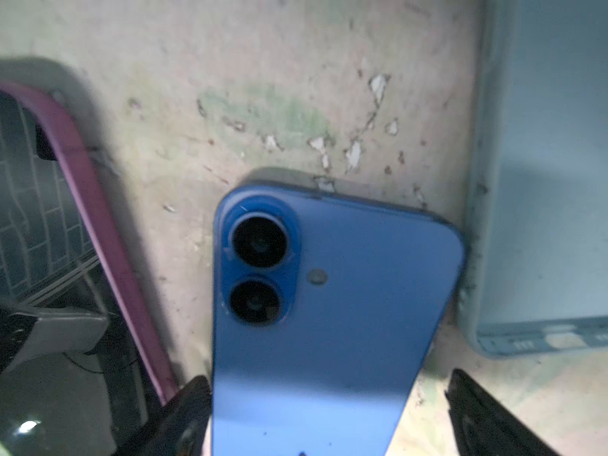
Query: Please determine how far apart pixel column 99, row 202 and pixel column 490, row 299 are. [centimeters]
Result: About 12.1 cm
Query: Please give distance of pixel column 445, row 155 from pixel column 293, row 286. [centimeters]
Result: About 5.5 cm
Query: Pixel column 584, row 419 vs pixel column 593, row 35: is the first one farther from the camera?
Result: Yes
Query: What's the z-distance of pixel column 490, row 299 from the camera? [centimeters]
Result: About 8.2 cm
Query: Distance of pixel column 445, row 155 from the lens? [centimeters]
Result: About 6.8 cm
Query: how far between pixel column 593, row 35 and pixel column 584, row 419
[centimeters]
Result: About 13.9 cm
